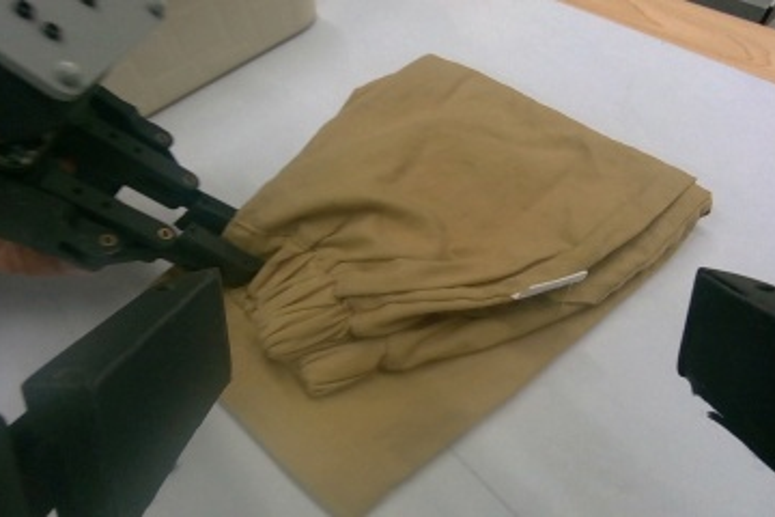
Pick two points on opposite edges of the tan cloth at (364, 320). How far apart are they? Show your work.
Physical size ≈ 21.6 cm
Opposite edges: (254, 431), (566, 119)
Size in the image = √((566 - 254)² + (431 - 119)²) = 441 px
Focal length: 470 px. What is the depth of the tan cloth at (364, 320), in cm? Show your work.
Distance from the camera = focal length × physical size / size in the image = 470 × 21.6 / 441 = 23.0 cm
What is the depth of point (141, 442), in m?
0.065
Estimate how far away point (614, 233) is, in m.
0.205
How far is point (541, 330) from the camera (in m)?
0.200
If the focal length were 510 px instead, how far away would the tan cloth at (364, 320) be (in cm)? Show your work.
Distance from the camera = focal length × physical size / size in the image = 510 × 21.6 / 441 = 25.0 cm
